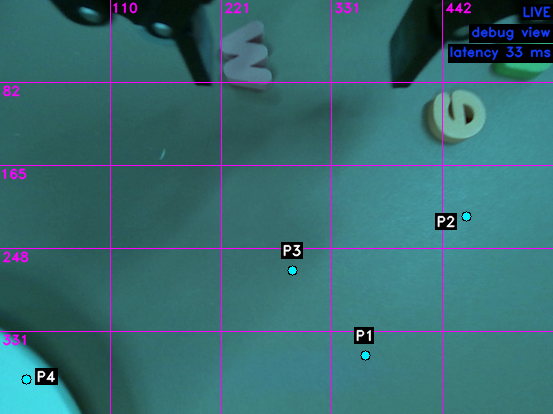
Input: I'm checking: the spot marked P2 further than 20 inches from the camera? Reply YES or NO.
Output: NO
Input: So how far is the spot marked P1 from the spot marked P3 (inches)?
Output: ~2.1 inches
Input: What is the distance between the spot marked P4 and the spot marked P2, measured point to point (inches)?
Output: ~8.9 inches
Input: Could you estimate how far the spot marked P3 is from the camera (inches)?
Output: ~7.1 inches
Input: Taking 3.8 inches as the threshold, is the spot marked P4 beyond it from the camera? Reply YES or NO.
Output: YES
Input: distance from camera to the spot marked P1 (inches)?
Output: ~6.9 inches
